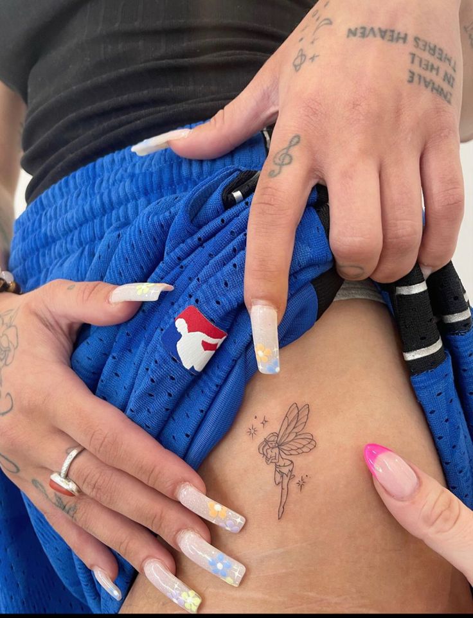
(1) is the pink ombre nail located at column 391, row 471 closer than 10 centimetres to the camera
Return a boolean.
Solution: false
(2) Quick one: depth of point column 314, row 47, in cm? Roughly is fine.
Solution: 25 centimetres
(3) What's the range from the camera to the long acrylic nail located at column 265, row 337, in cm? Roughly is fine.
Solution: 24 centimetres
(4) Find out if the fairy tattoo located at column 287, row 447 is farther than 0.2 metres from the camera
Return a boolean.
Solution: true
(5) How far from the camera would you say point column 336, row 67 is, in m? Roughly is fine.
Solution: 0.24 metres
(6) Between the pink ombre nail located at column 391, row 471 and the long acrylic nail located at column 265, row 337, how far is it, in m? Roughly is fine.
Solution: 0.07 metres
